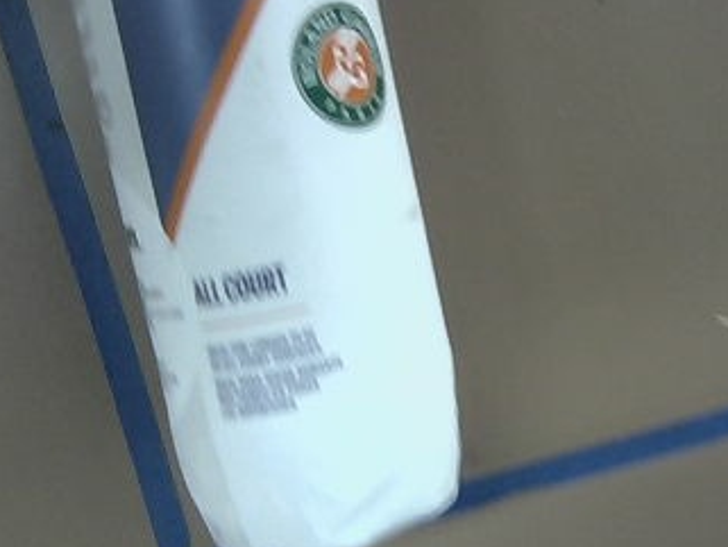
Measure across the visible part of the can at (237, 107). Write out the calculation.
Actual size ≈ 6.9 cm
Endpoints: (105, 139), (391, 70)
Size in pixels = sqrt((391 - 105)^2 + (139 - 70)^2) = 294 px
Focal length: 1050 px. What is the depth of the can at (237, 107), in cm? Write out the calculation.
Depth = focal length * actual size / size in pixels = 1050 * 6.9 / 294 = 24.6 cm
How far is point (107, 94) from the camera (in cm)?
24.0
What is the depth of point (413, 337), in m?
0.260
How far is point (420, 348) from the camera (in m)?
0.262
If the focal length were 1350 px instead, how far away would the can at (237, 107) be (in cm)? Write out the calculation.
Depth = focal length * actual size / size in pixels = 1350 * 6.9 / 294 = 31.7 cm
